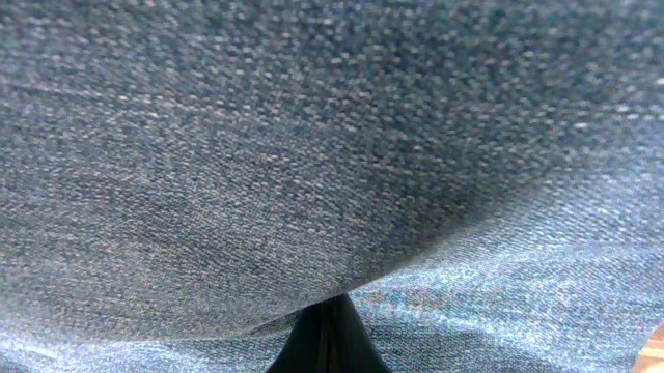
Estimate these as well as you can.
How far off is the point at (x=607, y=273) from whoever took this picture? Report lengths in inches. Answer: The camera is 3.2 inches from the point at (x=607, y=273).
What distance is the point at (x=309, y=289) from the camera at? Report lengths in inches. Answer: The point at (x=309, y=289) sits about 3.0 inches away.
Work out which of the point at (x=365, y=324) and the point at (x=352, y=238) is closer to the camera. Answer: That would be the point at (x=352, y=238).
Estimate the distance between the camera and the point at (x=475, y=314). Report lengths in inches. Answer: The depth is 3.8 inches.
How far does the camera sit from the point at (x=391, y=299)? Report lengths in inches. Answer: Depth: 3.7 inches.
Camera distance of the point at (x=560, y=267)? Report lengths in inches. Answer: It's roughly 3.2 inches from the lens.
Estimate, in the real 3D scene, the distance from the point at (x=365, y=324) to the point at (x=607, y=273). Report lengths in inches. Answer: Straight line: 2.5 inches.
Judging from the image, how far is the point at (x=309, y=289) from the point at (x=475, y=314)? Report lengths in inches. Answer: About 2.0 inches.
